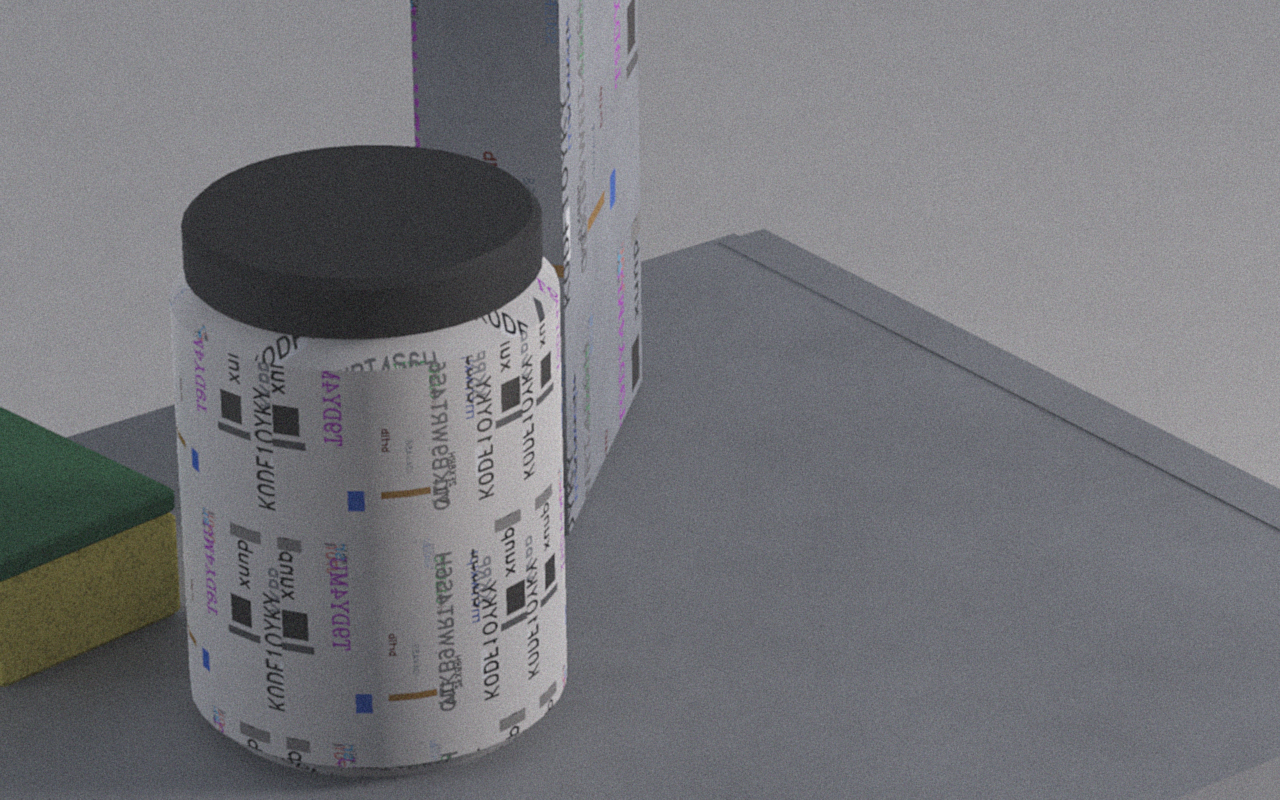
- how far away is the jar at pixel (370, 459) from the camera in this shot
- 113cm
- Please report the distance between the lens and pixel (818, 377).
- 136cm
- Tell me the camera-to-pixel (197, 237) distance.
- 113cm
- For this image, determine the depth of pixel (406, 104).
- 236cm
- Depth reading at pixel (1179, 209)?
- 224cm
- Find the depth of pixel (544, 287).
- 115cm
